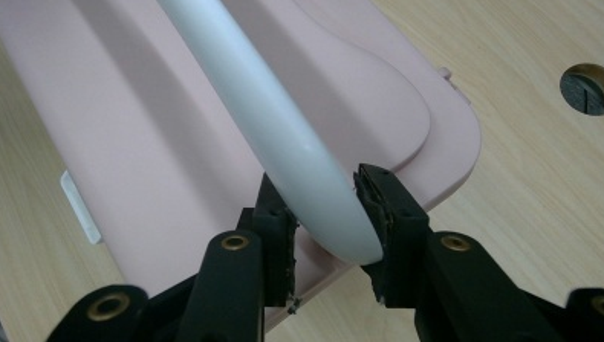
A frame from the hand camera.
The lid @ (126,141) appears at a camera distance of 0.12 m.
Of the point at (442,31) and the handle @ (263,103), the camera is farther from the point at (442,31).
The point at (217,206) has a depth from the camera of 0.11 m.
The camera is separated from the point at (425,325) by 0.07 m.
The picture puts the point at (523,23) at a depth of 0.31 m.
